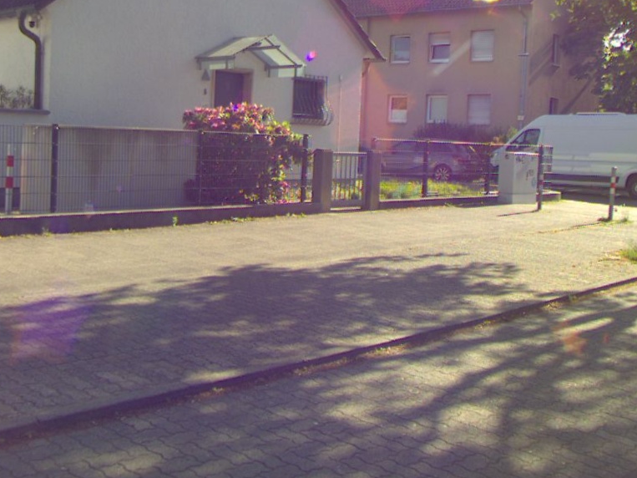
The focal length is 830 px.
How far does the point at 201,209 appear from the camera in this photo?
458 inches

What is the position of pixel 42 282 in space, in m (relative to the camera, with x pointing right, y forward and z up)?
(-2.37, 6.96, -0.39)

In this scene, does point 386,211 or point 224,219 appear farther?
point 386,211

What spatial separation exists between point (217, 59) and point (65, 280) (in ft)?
30.2

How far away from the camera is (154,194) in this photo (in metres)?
12.2

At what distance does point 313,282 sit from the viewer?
7.88m

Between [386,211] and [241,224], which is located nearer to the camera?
[241,224]

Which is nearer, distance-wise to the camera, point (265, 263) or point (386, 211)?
point (265, 263)

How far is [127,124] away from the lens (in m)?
14.0

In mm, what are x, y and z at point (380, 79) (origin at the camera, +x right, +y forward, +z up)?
(2912, 41009, 7422)

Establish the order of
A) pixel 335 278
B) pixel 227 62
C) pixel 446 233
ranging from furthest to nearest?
pixel 227 62
pixel 446 233
pixel 335 278

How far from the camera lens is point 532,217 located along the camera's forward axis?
1509 centimetres

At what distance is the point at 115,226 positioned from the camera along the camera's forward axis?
34.2ft

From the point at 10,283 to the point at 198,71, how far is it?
9.09 meters

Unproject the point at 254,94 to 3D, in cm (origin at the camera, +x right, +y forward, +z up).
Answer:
(-128, 1646, 278)

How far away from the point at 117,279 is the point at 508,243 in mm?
6032

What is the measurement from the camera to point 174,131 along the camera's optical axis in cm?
1235

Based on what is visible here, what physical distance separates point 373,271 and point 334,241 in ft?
6.67

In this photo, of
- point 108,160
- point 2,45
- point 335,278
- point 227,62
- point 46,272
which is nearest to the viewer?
point 46,272

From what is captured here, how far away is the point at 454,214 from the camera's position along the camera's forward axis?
14.7 m

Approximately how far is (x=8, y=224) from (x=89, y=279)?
8.41 ft

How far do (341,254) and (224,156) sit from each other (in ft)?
13.7

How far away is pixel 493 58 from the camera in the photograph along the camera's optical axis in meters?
37.9
